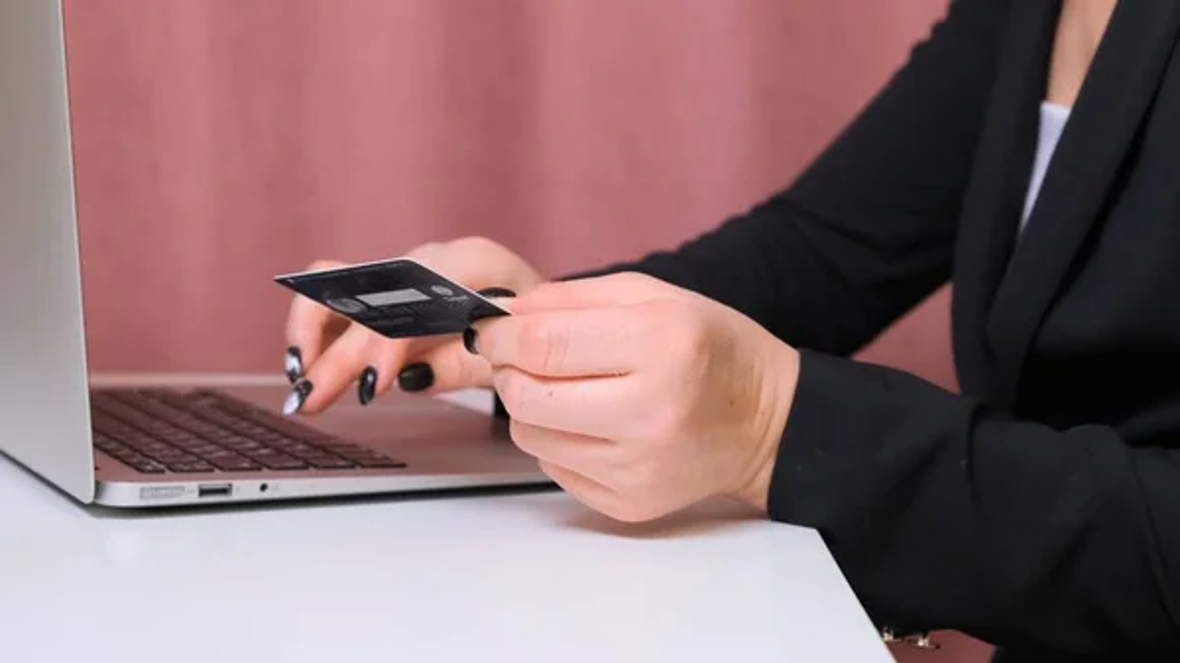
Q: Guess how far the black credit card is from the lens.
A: About 65.5 centimetres
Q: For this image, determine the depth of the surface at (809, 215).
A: About 95.5 centimetres
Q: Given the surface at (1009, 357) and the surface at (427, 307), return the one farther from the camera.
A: The surface at (1009, 357)
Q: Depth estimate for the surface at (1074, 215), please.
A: About 76.5 centimetres
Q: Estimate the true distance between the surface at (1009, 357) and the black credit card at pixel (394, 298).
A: About 28.0 centimetres
